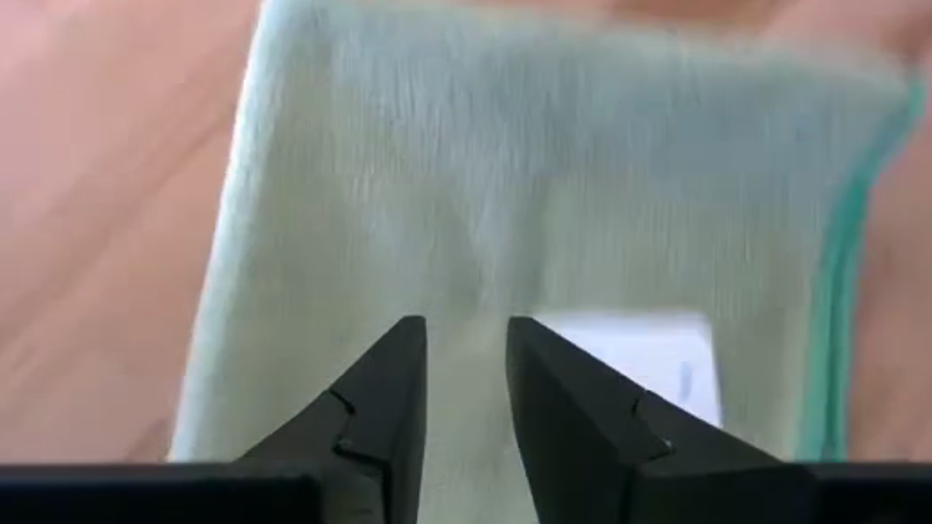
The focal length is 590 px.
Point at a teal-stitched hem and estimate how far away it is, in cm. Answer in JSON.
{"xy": [837, 282], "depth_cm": 17.5}
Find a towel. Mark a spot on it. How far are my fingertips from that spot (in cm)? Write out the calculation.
Where the fingertips would meet: at (475, 346), depth ≈ 11.0 cm
Towel: at (503, 163), depth ≈ 18.6 cm
Forward = object depth − fingertip depth = 18.6 − 11.0 = 7.6 cm
Right of the fingertips ≈ 1.6 cm
Down from the fingertips ≈ -4.5 cm
Distance = √(forward² + right² + down²) = √(7.6² + 1.6² + (-4.5)²) = 9.0 cm
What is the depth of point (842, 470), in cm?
3.6
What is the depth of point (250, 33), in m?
0.198
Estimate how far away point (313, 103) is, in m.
0.191
